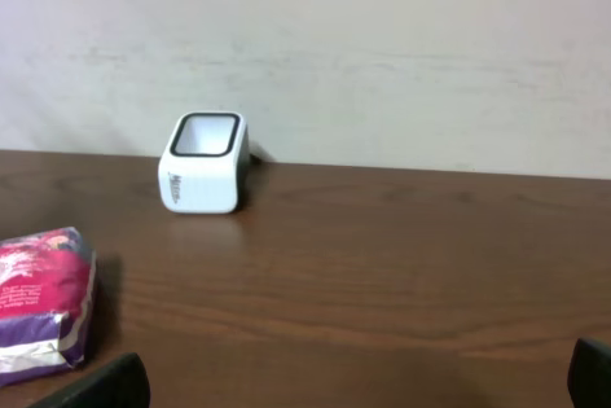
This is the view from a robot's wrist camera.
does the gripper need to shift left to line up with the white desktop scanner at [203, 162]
Yes.
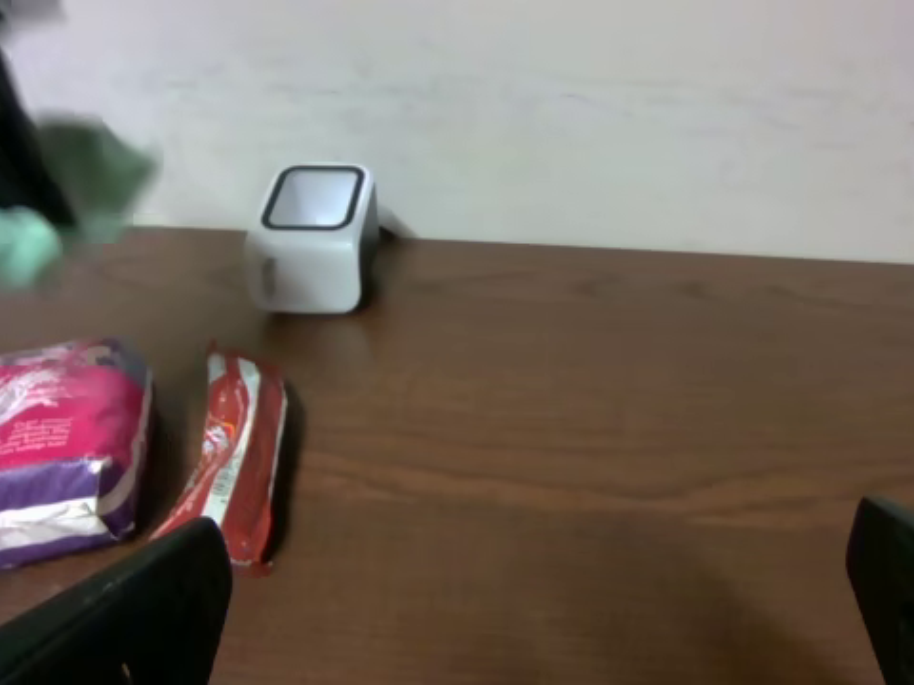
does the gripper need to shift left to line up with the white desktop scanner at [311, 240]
Yes.
